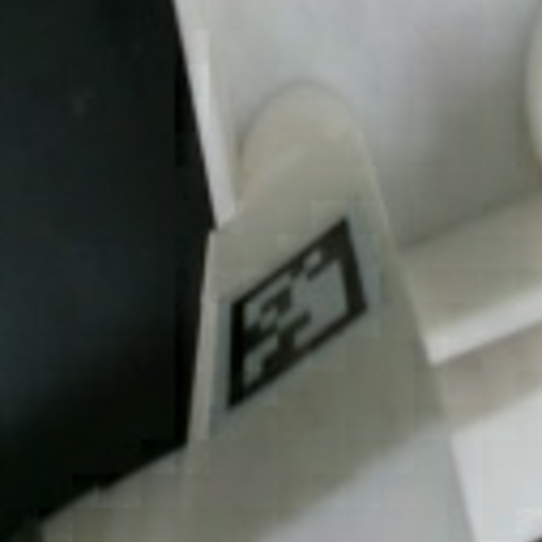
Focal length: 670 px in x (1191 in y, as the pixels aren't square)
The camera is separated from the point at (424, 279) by 0.153 meters.
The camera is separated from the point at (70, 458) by 0.172 meters.
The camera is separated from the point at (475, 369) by 0.143 meters.
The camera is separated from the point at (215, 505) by 0.079 meters.
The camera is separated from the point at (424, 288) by 0.152 meters.
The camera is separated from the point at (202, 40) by 0.122 meters.
